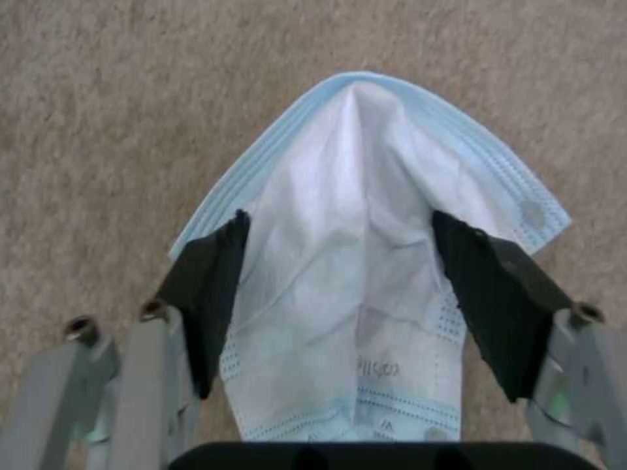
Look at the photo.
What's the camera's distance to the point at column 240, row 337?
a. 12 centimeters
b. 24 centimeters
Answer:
a
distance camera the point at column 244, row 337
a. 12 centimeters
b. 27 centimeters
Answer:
a
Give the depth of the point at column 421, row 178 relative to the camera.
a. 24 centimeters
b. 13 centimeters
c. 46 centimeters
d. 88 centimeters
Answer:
b
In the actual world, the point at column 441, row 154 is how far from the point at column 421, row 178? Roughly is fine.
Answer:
1 centimeter
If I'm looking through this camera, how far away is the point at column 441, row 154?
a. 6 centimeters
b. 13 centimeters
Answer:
b
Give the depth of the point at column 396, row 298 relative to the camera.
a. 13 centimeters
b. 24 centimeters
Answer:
a
